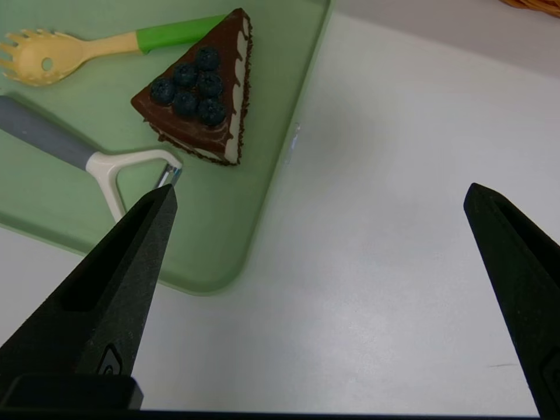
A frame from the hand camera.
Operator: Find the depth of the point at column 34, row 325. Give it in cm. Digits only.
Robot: 6.9
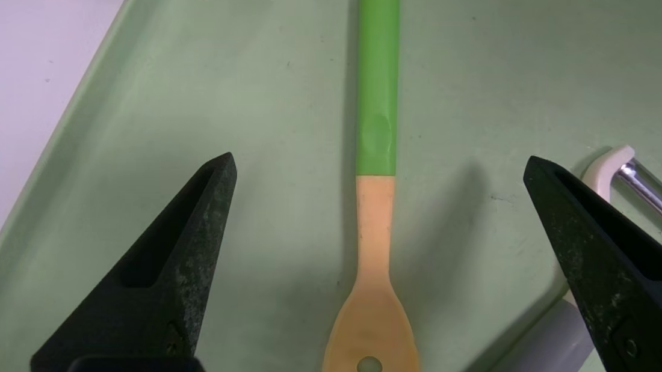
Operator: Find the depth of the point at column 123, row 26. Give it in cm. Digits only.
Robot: 15.2
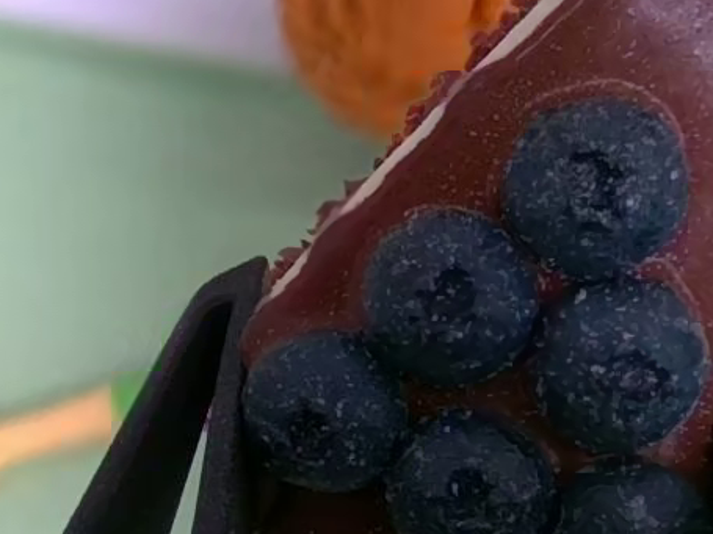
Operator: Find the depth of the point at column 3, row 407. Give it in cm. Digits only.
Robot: 31.0
